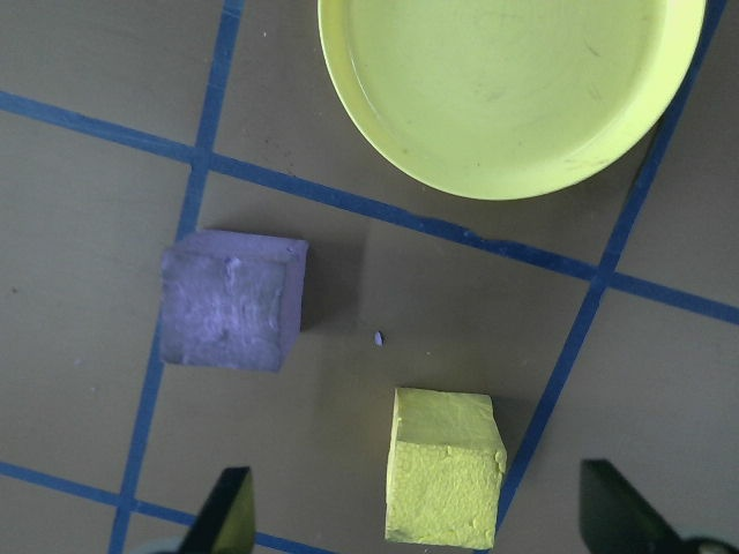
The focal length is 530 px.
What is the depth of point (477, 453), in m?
0.269
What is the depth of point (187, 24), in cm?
28.0
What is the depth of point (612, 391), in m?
0.326
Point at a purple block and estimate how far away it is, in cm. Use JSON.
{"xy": [232, 300], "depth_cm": 25.5}
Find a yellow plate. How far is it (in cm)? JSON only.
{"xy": [508, 81], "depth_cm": 27.7}
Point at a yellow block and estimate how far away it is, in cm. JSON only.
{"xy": [445, 468], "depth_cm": 27.2}
